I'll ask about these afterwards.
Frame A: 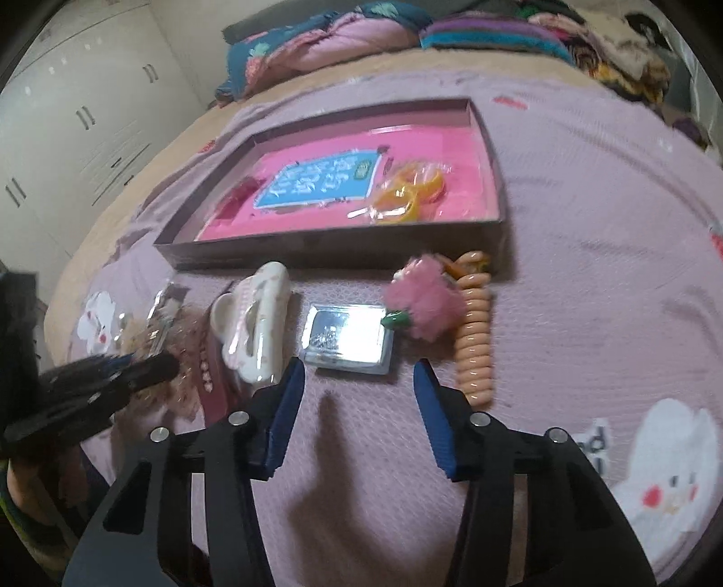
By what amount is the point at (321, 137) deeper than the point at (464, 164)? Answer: Approximately 4.1 inches.
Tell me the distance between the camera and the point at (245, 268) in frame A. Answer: 8.2 inches from the camera.
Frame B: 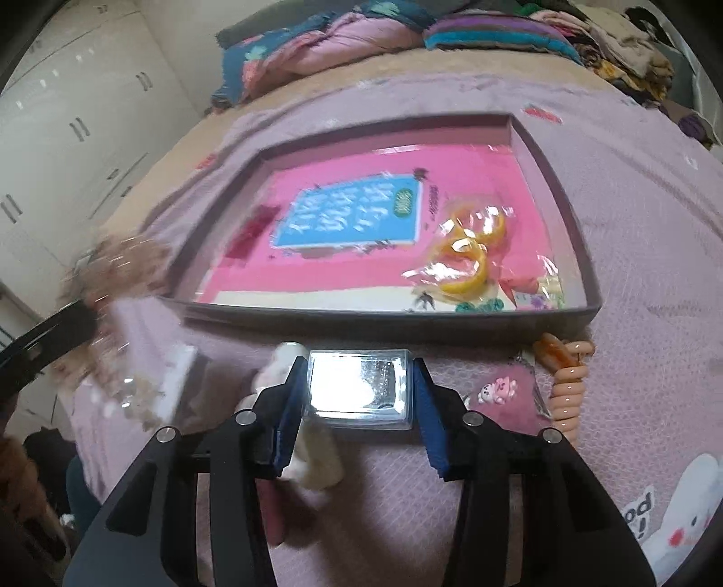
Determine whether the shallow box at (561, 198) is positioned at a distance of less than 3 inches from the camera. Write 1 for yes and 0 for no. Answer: 0
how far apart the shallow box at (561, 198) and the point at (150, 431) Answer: Straight line: 14.0 inches.
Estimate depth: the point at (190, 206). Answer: It's about 13.5 inches away.
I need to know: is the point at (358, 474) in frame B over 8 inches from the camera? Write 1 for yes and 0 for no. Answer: 0
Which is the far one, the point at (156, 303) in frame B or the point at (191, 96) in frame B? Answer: The point at (191, 96) in frame B.
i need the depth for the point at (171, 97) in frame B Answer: 64.1 inches or so.
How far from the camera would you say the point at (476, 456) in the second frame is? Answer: 2.4 inches.
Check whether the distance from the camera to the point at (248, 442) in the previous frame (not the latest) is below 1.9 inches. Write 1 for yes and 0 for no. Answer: 0
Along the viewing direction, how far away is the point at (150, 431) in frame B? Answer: Depth: 6.5 inches.
